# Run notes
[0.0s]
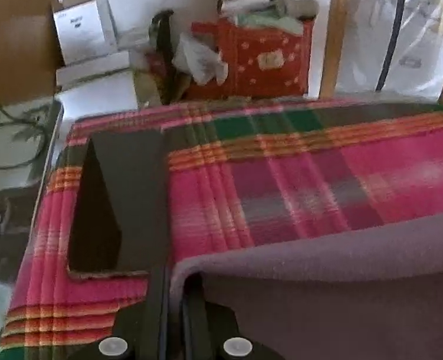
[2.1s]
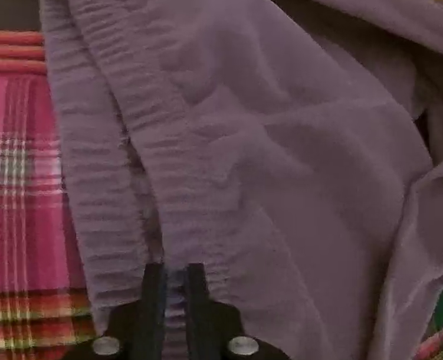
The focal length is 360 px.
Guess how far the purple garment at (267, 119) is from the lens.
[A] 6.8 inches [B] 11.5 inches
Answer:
[A] 6.8 inches
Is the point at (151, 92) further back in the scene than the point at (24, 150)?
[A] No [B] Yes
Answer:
[B] Yes
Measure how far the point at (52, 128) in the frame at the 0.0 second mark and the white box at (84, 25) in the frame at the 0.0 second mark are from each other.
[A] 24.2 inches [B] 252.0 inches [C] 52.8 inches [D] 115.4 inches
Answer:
[A] 24.2 inches
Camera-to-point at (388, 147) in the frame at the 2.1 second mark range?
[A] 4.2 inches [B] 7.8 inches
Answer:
[B] 7.8 inches
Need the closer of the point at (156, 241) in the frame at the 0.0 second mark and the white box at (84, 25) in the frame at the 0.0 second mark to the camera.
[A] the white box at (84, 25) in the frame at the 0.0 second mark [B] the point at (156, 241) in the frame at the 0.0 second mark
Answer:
[B] the point at (156, 241) in the frame at the 0.0 second mark
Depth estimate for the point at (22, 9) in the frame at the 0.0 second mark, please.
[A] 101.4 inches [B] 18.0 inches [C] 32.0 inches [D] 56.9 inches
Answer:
[C] 32.0 inches
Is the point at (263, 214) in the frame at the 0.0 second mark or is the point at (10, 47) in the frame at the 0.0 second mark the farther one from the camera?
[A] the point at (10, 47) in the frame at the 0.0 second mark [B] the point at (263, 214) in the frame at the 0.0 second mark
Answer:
[A] the point at (10, 47) in the frame at the 0.0 second mark
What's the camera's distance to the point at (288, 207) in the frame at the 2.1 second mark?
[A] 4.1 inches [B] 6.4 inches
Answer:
[B] 6.4 inches
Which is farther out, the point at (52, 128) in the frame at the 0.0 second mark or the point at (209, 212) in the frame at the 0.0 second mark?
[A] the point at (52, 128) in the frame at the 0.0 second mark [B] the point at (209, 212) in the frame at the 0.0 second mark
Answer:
[A] the point at (52, 128) in the frame at the 0.0 second mark
